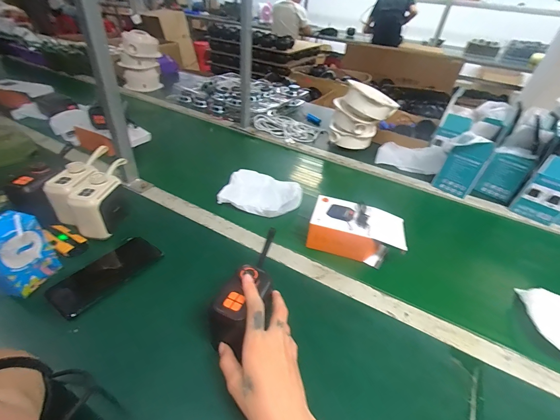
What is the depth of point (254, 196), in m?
0.625
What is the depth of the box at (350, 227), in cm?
53.5
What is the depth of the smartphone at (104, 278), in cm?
44.2
